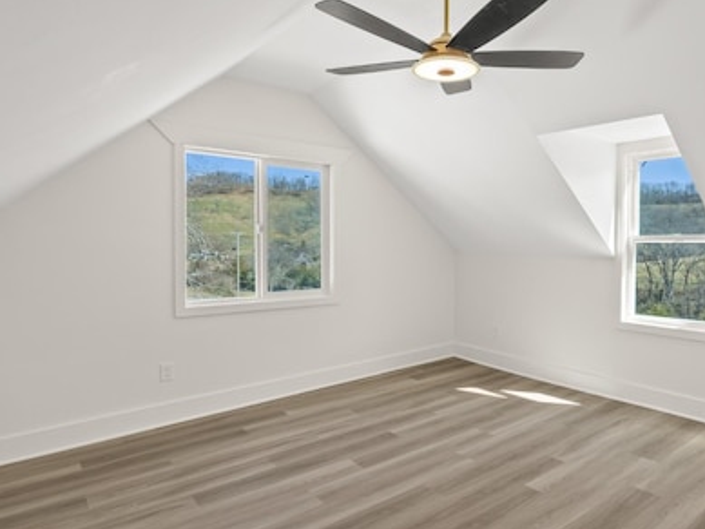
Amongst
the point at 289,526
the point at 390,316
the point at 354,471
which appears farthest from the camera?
the point at 390,316

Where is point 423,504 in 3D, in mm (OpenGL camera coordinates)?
(363, -1186, -2509)

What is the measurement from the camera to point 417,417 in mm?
3698

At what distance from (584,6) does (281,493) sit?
292 centimetres

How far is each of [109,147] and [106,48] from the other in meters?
2.51

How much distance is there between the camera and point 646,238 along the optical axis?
3.72 m

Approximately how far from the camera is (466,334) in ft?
17.5

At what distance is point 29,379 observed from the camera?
338 cm

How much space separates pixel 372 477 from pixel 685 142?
2.64 metres

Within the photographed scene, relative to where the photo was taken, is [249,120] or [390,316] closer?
[249,120]

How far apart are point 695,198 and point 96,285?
13.8 ft

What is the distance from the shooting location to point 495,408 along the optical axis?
12.5 feet

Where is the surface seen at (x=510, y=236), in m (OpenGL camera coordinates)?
(1.48, 0.26, -4.58)

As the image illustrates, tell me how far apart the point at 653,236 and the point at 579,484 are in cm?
213

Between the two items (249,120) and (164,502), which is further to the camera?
(249,120)

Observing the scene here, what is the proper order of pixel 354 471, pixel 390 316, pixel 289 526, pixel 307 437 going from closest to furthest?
pixel 289 526 → pixel 354 471 → pixel 307 437 → pixel 390 316

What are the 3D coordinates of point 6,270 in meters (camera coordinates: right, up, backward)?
(-1.95, -0.03, -3.31)

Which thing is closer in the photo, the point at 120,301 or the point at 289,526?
the point at 289,526

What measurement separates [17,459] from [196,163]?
2154 millimetres

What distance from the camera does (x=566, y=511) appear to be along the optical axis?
2.33m

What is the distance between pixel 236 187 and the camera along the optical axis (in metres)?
4.23

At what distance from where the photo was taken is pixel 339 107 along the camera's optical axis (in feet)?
14.2

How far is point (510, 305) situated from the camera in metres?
4.83
